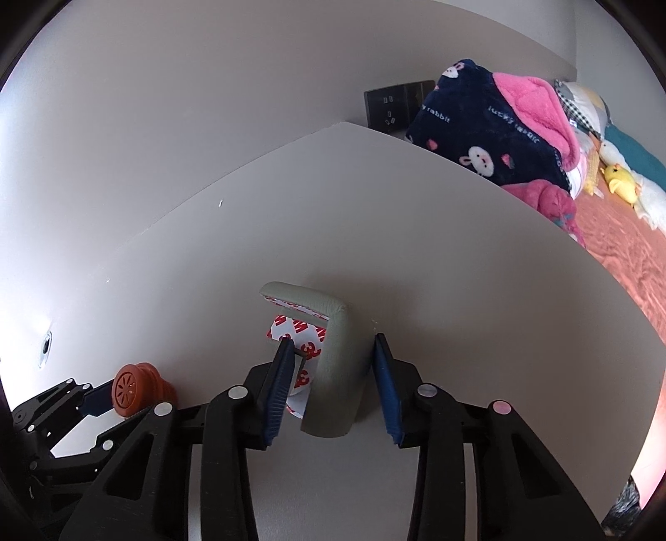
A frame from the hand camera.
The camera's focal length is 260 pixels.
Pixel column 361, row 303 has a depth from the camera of 6 in.
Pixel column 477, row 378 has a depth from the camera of 4 in.
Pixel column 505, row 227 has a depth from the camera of 6 in.
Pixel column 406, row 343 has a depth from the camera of 5 in.
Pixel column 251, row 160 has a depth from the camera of 12 in.
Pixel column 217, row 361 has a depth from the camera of 6 in.
